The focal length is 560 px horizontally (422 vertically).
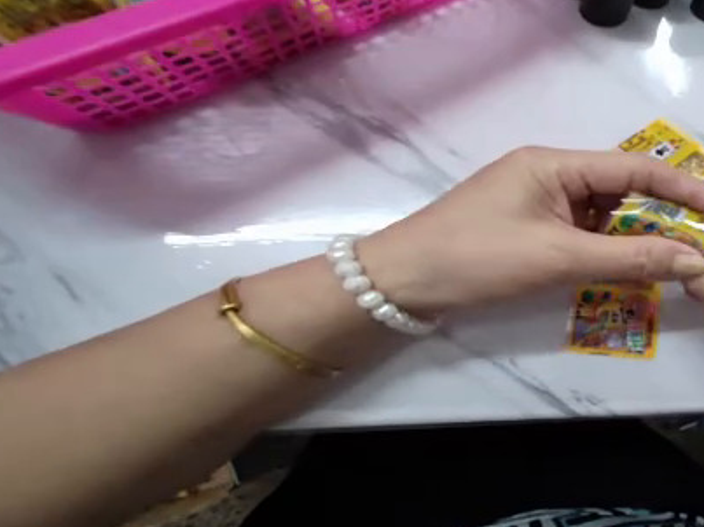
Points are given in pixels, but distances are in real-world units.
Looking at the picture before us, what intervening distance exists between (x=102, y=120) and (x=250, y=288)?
0.143m

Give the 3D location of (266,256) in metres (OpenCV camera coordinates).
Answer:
(-0.034, -0.004, 0.306)

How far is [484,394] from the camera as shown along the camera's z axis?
0.265 metres

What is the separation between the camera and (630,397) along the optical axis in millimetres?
245

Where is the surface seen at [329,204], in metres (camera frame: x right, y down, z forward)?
(-0.009, -0.037, 0.305)

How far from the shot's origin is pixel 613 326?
0.837 ft

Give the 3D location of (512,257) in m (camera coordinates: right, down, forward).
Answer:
(0.049, -0.002, 0.188)

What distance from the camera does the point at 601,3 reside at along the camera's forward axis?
29.2 cm

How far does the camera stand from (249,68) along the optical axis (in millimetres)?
321

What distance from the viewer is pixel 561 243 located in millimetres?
187

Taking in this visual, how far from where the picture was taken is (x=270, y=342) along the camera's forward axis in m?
0.222

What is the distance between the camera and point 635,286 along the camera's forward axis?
0.256 m

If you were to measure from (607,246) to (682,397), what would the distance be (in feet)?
0.408

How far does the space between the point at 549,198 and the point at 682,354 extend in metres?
0.134

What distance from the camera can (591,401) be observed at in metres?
0.250
